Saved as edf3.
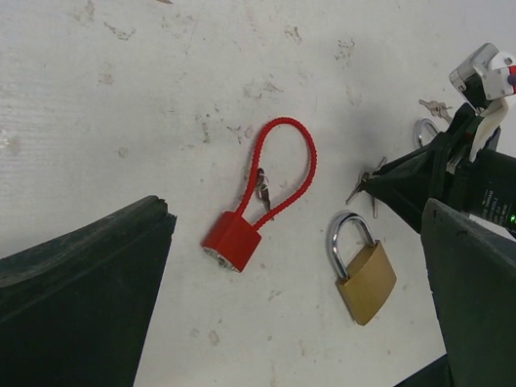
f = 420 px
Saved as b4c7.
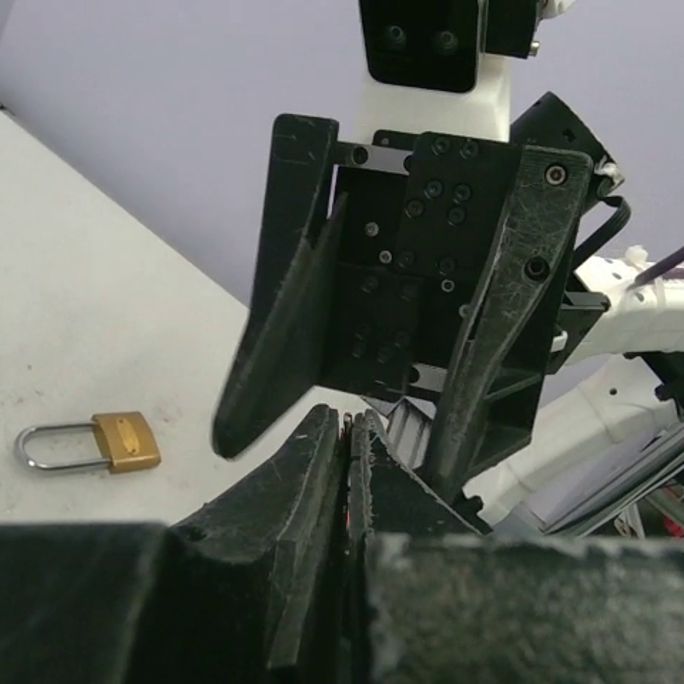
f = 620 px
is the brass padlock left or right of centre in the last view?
left
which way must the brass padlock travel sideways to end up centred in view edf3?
left
